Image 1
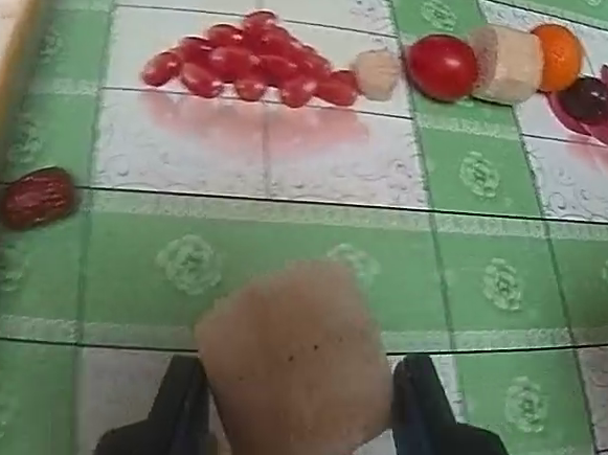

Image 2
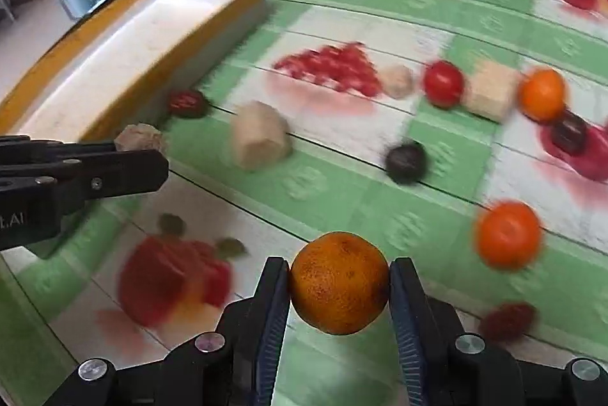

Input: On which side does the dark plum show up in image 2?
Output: Right
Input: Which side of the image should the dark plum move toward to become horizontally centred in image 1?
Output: Left
